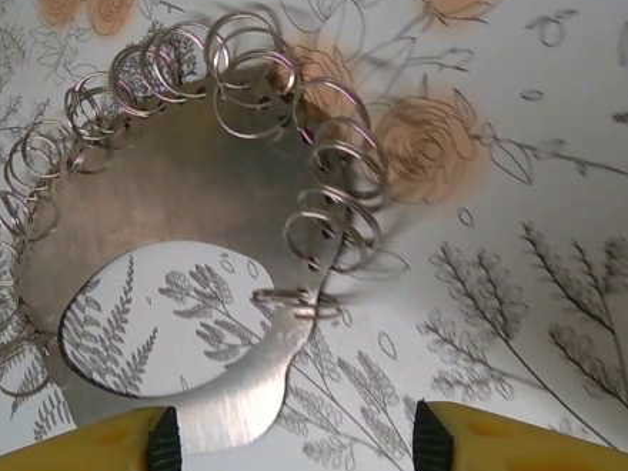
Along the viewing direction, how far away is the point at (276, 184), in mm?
The point at (276, 184) appears at a camera distance of 160mm.
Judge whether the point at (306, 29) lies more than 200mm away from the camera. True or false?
false
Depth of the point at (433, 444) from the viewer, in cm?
Relative to the camera, the point at (433, 444) sits at a depth of 8.6cm.
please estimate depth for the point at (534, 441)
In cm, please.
In this image, the depth of the point at (534, 441) is roughly 7.6cm.
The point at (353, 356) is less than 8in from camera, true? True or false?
true
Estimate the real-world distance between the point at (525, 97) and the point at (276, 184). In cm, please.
The distance of the point at (525, 97) from the point at (276, 184) is about 7.0cm.
